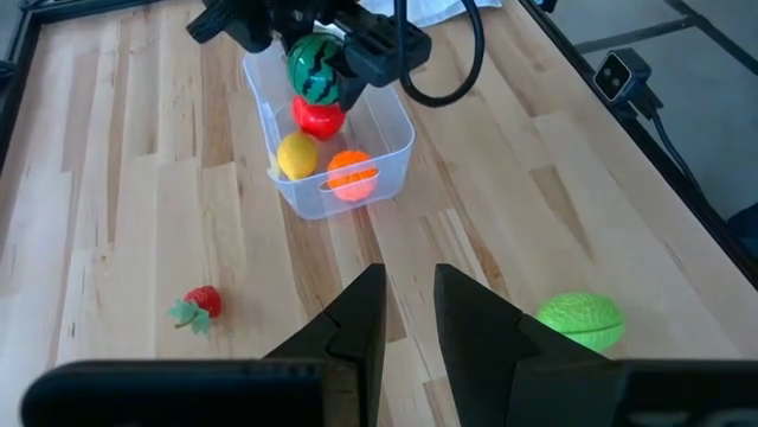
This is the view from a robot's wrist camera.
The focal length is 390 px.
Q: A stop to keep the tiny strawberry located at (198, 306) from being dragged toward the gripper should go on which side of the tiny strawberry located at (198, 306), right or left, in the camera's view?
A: Right
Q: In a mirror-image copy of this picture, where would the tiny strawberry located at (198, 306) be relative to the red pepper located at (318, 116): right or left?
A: Right
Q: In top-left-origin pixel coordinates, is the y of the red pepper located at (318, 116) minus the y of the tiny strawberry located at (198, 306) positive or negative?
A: Negative
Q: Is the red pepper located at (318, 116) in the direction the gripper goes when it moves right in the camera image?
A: No
